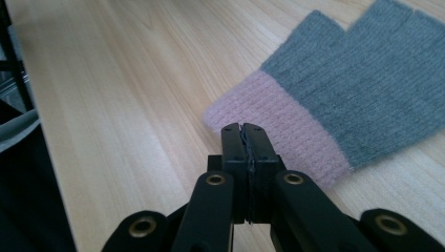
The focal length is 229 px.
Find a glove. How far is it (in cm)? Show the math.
Pixel: (340, 89)
Edges: (300, 23), (369, 162)
Apparent size = √((369 - 300)² + (162 - 23)²) = 155 px
Physical size ≈ 10.3 cm
Distance = focal length × physical size / apparent size = 229 × 10.3 / 155 = 15.2 cm
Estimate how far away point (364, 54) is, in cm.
14.9
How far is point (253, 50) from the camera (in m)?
0.175
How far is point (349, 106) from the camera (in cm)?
13.9
